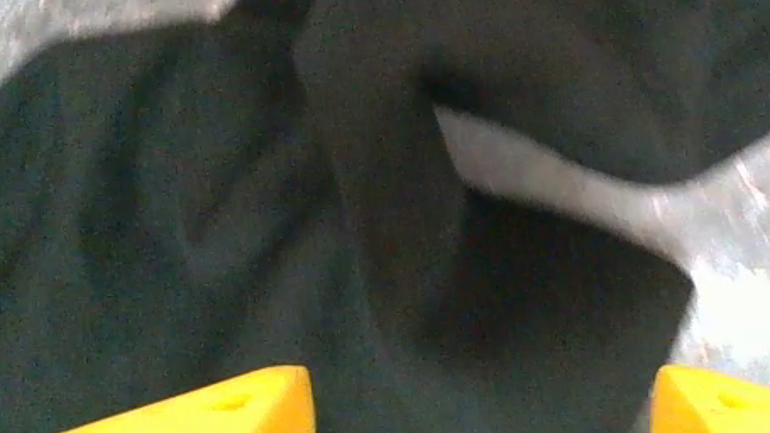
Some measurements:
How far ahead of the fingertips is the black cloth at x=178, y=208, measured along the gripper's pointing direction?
Roughly 74 mm.

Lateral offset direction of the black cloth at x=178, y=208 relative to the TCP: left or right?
Hmm, left.

